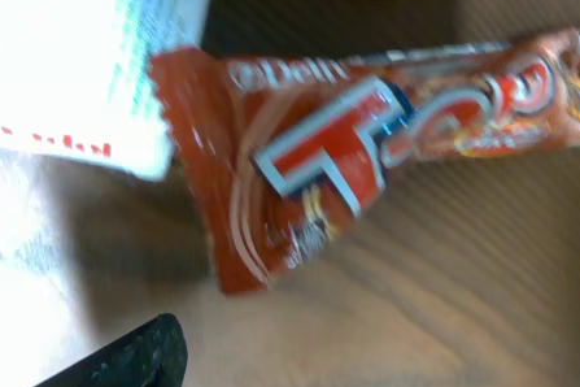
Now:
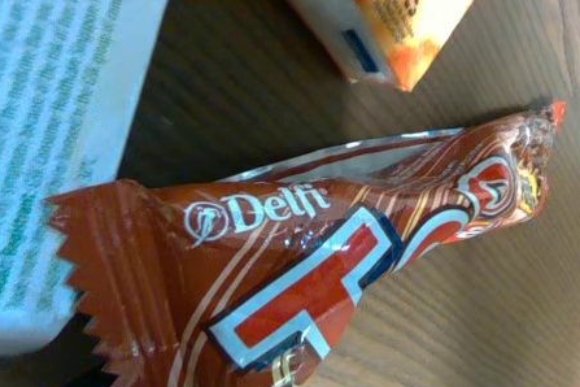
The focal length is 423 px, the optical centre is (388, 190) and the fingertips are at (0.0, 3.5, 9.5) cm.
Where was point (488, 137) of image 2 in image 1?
[528, 41]
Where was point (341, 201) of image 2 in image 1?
[360, 75]
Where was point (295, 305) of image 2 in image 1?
[315, 144]
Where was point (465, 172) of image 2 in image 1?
[494, 65]
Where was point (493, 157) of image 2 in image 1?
[530, 58]
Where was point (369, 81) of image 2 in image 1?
out of view
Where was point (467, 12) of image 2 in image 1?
out of view
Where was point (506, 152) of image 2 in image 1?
[550, 57]
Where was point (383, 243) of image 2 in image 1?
[394, 107]
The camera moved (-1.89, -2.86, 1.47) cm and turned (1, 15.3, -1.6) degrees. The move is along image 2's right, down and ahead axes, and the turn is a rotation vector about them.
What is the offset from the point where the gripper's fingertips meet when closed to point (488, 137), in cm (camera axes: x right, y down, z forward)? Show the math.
Match in image 1: (528, 41)
Lens distortion: small
With the camera's turn undone = (528, 41) rotated by (-1, -15.3, 1.6) degrees = (414, 59)
Shift in y = 59 − 137 = -78 px
Pixels from centre = 59 − 190 = -131 px
Depth = (focal length × move down − pixels from centre × move ahead) / shift = (423 × (-2.86) − (-131) × 1.47) / (-78) = (-1209.78 − (-192.57)) / (-78) = -1017.21 / (-78) = 13.0 cm
Right of the camera = (x − centre x) × depth / focal length = (488 − 388) × 13.0 / 423 = 3.1 cm
Down from the camera = (y − centre y) × depth / focal length = (137 − 190) × 13.0 / 423 = -1.6 cm
From the fingertips = (right, down, depth) − fingertips = (3.1, -1.6, 13.0) − (0.0, 3.5, 9.5) = (3.1, -5.1, 3.5) cm
If I closed now, would that point be between the fingertips? no
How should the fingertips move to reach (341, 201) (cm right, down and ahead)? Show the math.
Match in image 1: (360, 75)
Lens distortion: small
With the camera's turn undone = (360, 75) rotated by (-1, -15.3, 1.6) degrees = (245, 74)
Shift in y = 74 − 201 = -127 px
Pixels from centre = 74 − 190 = -116 px
Depth = (focal length × move down − pixels from centre × move ahead) / shift = (423 × (-2.86) − (-116) × 1.47) / (-127) = (-1209.78 − (-170.52)) / (-127) = -1039.26 / (-127) = 8.2 cm
Right of the camera = (x − centre x) × depth / focal length = (341 − 388) × 8.2 / 423 = -0.9 cm
Down from the camera = (y − centre y) × depth / focal length = (201 − 190) × 8.2 / 423 = 0.2 cm
From the fingertips = (right, down, depth) − fingertips = (-0.9, 0.2, 8.2) − (0.0, 3.5, 9.5) = (-0.9, -3.3, -1.3) cm
If I closed now, would that point be between the fingertips? no
